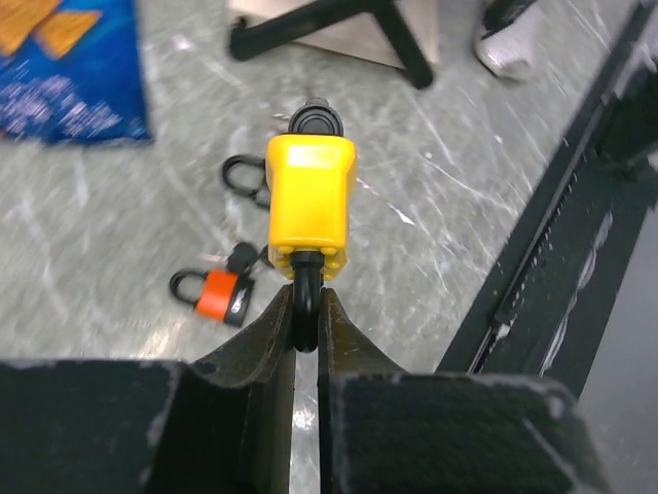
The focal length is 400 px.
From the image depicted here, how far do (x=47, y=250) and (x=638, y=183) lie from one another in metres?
0.70

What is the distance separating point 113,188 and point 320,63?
26.4cm

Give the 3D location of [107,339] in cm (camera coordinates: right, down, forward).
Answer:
(-18.7, 7.6, 33.9)

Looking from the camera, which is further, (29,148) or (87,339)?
(29,148)

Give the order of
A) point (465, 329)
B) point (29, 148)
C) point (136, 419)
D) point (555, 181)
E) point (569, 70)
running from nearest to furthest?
point (136, 419)
point (29, 148)
point (465, 329)
point (555, 181)
point (569, 70)

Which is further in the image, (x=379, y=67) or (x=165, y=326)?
(x=379, y=67)

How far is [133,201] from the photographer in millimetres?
372

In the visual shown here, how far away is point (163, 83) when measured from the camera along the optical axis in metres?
0.41

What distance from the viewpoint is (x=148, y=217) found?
14.65 inches

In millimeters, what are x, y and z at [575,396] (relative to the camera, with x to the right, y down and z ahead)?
(270, 160, 435)

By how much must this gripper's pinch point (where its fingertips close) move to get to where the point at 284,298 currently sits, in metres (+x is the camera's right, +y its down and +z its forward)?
(-0.008, -0.002, -0.023)

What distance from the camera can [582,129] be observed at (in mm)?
550

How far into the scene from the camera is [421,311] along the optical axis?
421mm

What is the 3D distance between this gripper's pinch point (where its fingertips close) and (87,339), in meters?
0.28

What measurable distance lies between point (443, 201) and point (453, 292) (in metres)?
0.10

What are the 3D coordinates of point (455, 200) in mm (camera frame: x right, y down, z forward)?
(149, -57, 465)

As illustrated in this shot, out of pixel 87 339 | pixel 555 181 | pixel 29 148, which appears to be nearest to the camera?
pixel 87 339

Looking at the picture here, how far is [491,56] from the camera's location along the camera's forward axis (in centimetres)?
51.4

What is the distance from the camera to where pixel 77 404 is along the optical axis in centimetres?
3.3

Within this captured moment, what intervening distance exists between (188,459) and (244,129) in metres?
0.42

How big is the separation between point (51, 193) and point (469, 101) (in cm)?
47.2

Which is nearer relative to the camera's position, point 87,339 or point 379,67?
point 87,339

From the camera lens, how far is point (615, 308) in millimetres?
483

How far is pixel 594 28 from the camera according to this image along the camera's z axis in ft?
1.99

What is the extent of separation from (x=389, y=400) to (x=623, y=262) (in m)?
0.60

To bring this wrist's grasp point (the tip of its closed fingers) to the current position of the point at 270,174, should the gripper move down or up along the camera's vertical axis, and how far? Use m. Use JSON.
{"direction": "up", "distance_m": 0.040}

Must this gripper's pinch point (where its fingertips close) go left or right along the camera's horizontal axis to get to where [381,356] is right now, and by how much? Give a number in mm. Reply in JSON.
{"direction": "right", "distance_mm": 17}
